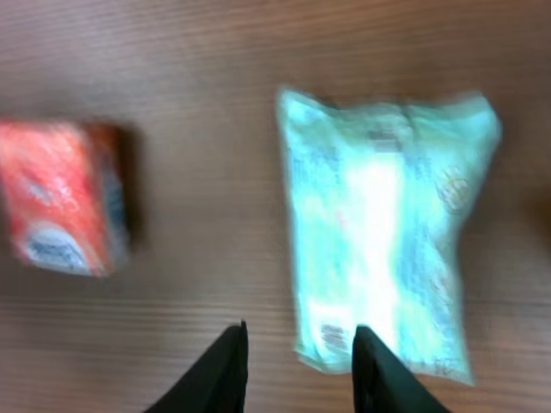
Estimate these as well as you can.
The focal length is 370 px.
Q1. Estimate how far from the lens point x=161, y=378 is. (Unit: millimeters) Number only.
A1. 237

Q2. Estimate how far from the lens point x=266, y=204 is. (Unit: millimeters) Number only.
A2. 184

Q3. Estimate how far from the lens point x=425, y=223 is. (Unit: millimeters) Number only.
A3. 132

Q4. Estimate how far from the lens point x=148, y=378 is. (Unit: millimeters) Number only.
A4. 240

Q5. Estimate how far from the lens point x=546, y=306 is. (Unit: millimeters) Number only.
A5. 162

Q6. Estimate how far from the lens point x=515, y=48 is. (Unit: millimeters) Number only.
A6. 138

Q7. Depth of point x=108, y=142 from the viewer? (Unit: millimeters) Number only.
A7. 188

